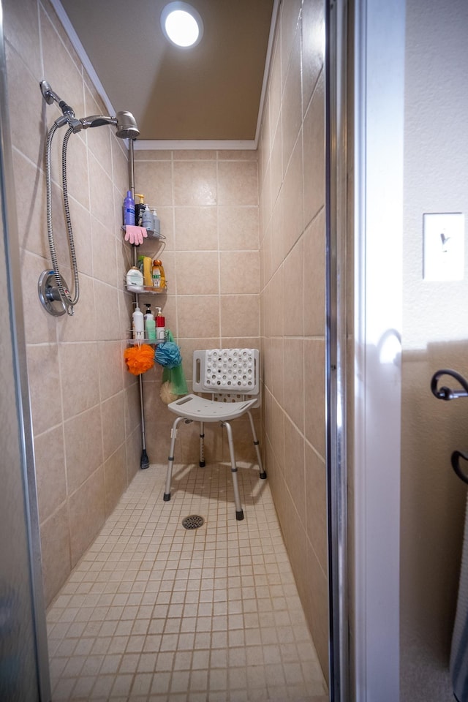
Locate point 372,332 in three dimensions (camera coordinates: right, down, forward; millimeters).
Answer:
(241, -32, 438)

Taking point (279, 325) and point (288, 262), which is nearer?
point (288, 262)

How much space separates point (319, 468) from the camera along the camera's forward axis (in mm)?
605

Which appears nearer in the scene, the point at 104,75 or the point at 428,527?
the point at 428,527

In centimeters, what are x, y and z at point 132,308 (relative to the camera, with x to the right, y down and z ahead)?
(-68, -28, 169)

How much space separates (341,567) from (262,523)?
31.7 inches

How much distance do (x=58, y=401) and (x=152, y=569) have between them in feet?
2.39

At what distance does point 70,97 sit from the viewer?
104 centimetres

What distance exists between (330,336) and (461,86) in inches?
19.6

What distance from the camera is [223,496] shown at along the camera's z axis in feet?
4.51

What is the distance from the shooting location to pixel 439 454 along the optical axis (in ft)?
1.58

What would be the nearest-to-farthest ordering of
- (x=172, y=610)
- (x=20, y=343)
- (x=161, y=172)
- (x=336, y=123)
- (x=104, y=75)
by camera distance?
(x=336, y=123)
(x=20, y=343)
(x=172, y=610)
(x=104, y=75)
(x=161, y=172)

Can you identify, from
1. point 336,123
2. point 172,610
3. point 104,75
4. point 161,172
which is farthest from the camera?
point 161,172

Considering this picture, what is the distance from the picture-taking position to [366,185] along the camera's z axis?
1.39 feet

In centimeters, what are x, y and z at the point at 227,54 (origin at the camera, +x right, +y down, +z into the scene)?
(-3, -132, 112)

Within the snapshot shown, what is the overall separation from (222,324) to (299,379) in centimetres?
108

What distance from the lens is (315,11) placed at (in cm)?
57

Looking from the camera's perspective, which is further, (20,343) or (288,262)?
(288,262)

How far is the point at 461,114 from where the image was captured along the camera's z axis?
0.45m

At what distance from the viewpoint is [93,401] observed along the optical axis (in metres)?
1.16

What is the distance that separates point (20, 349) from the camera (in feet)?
1.90

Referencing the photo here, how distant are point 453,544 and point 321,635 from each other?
1.40 feet

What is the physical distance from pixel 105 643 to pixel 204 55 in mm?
2198
